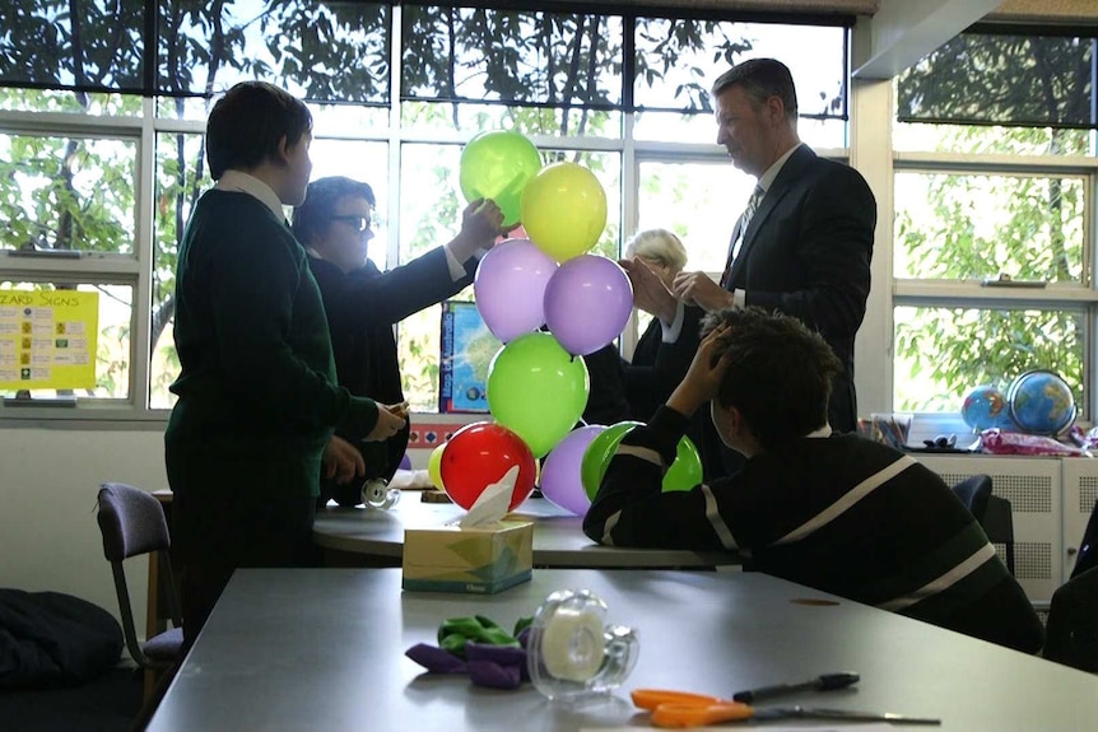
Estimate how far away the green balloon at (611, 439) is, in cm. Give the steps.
Edges: (580, 475), (701, 460)
Real size ~ 22.6 cm
Apparent size = sqrt((701 - 580)**2 + (475 - 460)**2) = 122 px
Focal length ~ 1180 px
Depth = focal length * real size / apparent size = 1180 * 22.6 / 122 = 218.6 cm
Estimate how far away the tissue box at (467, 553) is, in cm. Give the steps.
Edges: (401, 558), (533, 558)
Real size ~ 15.8 cm
Apparent size = 533 - 401 = 132 px
Depth = focal length * real size / apparent size = 1180 * 15.8 / 132 = 141.2 cm
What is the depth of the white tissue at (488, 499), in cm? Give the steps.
Edges: (517, 465), (469, 528)
Real size ~ 9.8 cm
Apparent size = sqrt((517 - 469)**2 + (528 - 465)**2) = 79 px
Depth = focal length * real size / apparent size = 1180 * 9.8 / 79 = 146.4 cm
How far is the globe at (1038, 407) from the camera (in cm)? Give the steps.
Edges: (1007, 402), (1075, 402)
Real size ~ 28.0 cm
Apparent size = 1075 - 1007 = 68 px
Depth = focal length * real size / apparent size = 1180 * 28.0 / 68 = 485.9 cm
